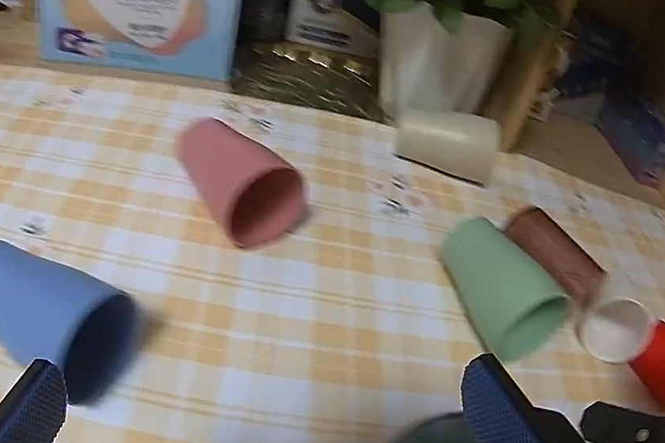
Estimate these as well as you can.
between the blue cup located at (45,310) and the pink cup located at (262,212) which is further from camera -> pink cup
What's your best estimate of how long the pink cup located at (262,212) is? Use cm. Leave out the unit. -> 11.2
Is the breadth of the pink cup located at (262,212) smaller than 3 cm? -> nope
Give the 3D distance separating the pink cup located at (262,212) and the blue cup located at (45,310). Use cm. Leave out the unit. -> 20.5
